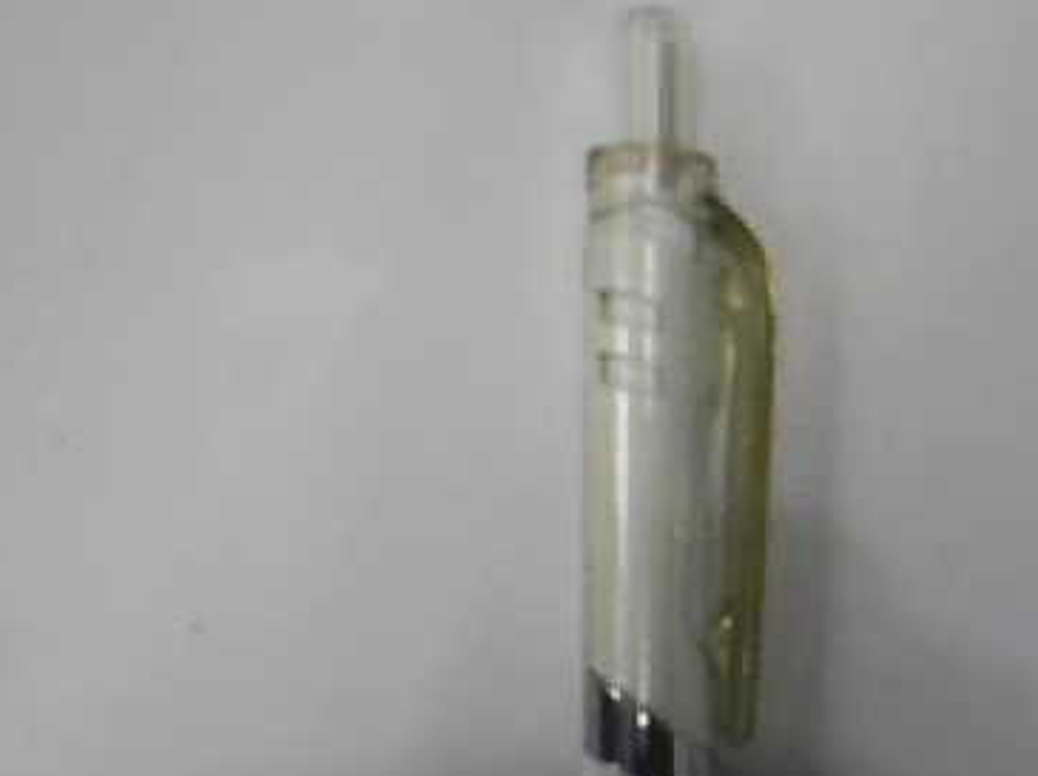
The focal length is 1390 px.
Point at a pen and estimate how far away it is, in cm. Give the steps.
Location: (675, 271)
Edge pixels: (584, 593), (760, 595)
Span in pixels = sqrt((760 - 584)**2 + (595 - 593)**2) = 176 px
True span ~ 1.5 cm
Depth = focal length * true span / span in pixels = 1390 * 1.5 / 176 = 11.8 cm
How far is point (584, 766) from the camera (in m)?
0.118
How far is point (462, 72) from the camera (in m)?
0.121
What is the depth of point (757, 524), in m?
0.119
